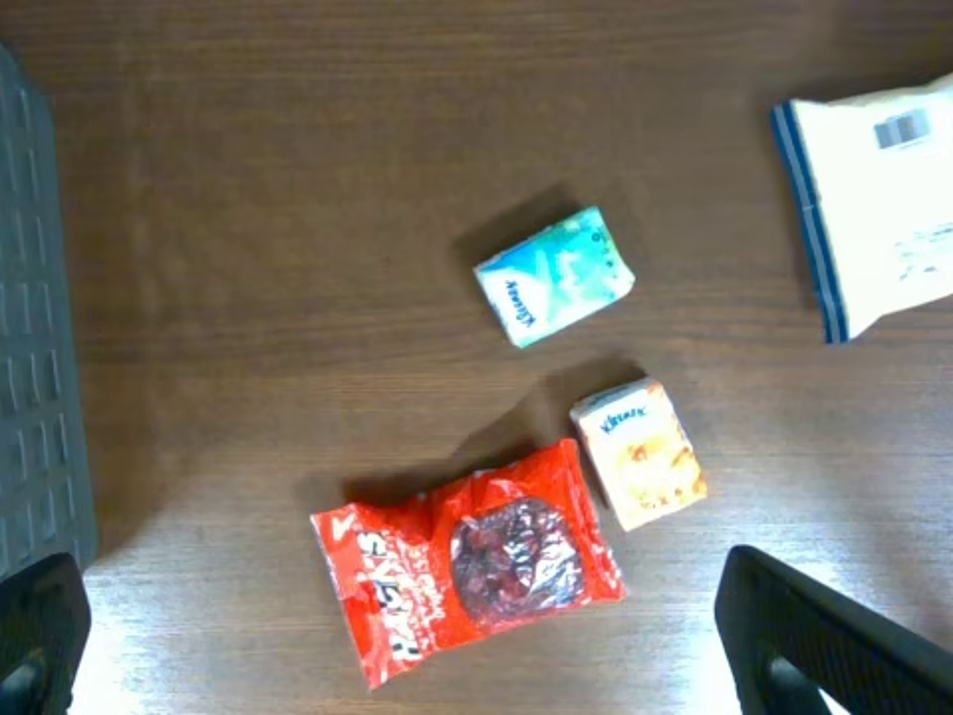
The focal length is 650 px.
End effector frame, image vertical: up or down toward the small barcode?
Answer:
up
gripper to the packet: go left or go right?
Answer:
right
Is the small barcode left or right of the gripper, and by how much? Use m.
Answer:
right by 0.265 metres
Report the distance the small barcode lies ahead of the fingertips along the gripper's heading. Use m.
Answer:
0.291 metres
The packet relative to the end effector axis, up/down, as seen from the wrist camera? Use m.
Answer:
up by 0.008 metres
